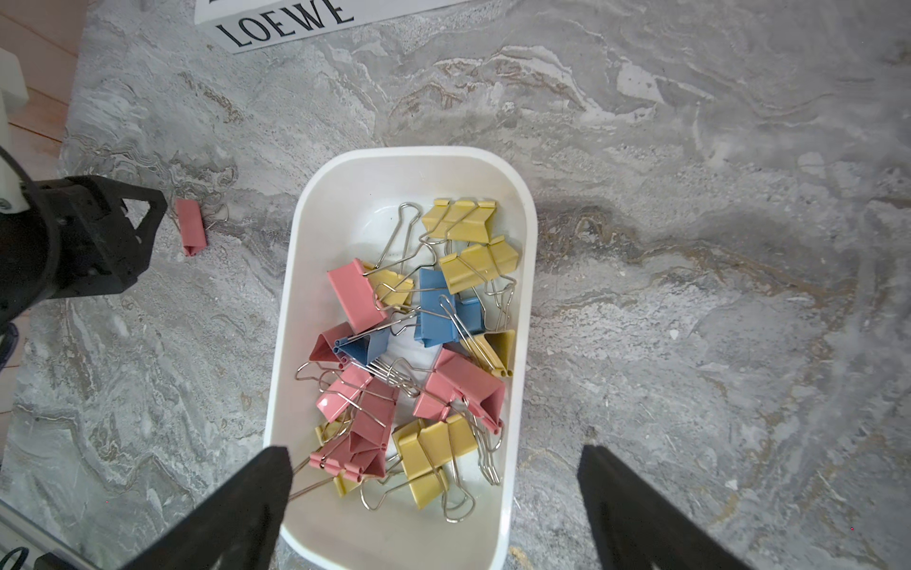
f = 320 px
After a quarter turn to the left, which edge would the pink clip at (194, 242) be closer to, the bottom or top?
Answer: Bottom
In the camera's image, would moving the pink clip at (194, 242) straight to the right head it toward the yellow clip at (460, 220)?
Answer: Yes
